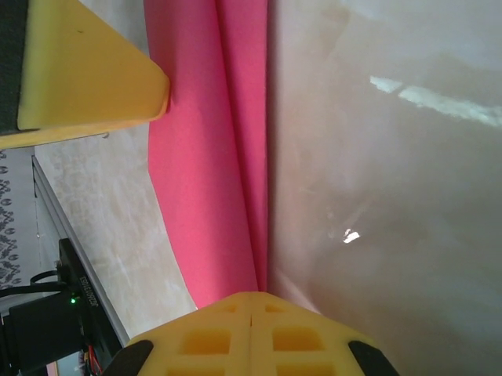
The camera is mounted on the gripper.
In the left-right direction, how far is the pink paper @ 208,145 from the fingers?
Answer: 1.5cm left
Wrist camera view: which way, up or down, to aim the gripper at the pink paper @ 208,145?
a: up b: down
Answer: a
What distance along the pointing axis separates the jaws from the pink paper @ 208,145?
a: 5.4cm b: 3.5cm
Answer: b
